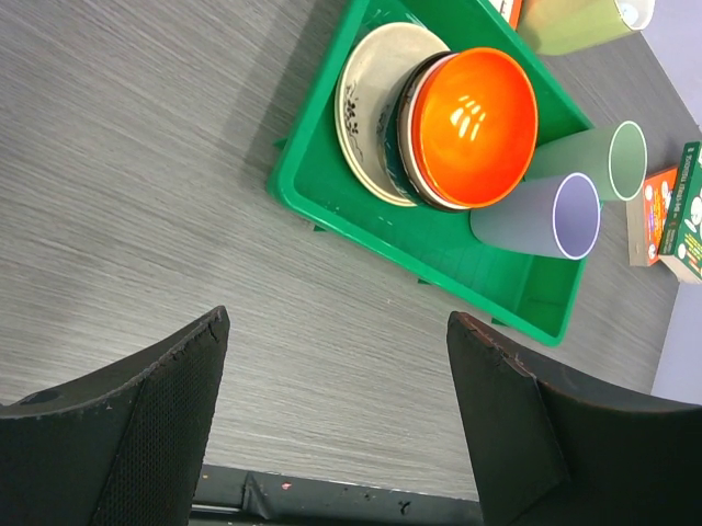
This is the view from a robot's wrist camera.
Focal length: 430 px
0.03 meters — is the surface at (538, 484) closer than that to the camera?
No
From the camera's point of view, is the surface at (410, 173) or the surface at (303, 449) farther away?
The surface at (303, 449)
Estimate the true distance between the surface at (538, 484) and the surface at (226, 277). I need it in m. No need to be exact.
Approximately 0.28 meters
